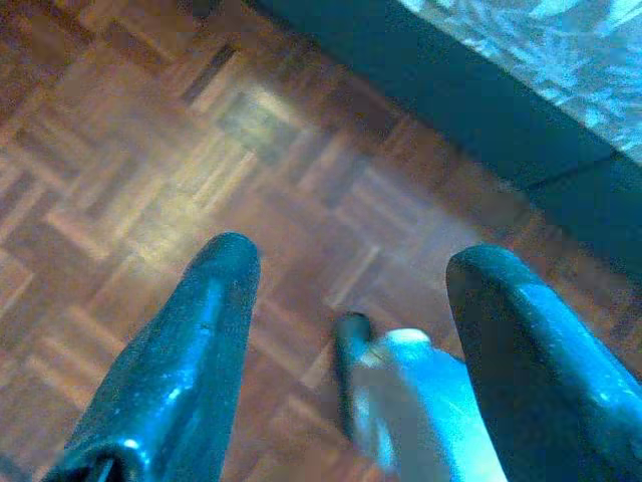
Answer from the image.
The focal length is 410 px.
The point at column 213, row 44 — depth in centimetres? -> Roughly 69.9 centimetres.
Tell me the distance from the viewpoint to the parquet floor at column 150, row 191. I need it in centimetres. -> Roughly 68.4 centimetres.
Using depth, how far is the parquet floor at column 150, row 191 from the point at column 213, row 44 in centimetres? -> Roughly 27.9 centimetres.
